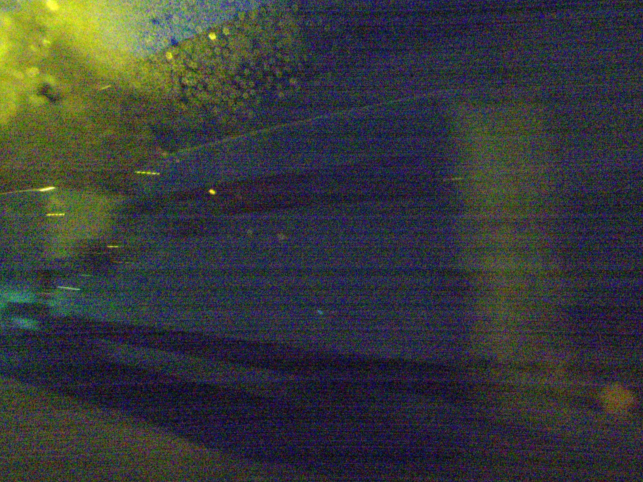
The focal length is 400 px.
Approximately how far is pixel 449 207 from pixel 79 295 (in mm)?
4605

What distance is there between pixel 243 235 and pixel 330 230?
904mm

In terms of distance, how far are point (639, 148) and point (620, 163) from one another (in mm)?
354

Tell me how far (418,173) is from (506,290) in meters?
0.92

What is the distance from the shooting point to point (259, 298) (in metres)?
3.29

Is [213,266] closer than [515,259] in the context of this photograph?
No

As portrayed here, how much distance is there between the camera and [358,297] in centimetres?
276

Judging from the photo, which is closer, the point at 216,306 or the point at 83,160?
the point at 216,306

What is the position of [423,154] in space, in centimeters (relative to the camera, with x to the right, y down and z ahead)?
(69, -56, 266)

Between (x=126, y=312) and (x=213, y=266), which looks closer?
(x=213, y=266)

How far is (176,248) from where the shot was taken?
3984mm

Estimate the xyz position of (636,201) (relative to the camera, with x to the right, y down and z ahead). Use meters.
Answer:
(5.71, -0.69, 6.93)

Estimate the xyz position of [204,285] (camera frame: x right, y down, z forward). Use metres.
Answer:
(-1.06, 0.39, 3.66)

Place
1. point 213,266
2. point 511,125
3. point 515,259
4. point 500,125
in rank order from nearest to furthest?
point 515,259 → point 500,125 → point 511,125 → point 213,266

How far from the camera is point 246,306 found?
3.34 metres

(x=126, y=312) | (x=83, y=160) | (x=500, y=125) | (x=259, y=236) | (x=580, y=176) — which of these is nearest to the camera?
(x=500, y=125)

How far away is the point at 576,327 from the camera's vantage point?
264 inches

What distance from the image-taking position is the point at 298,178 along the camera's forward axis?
3.22 meters

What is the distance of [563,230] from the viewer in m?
7.54

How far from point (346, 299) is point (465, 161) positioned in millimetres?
1205

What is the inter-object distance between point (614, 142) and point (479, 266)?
6820 mm

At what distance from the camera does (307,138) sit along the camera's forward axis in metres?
3.28

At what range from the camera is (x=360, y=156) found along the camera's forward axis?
9.66 feet
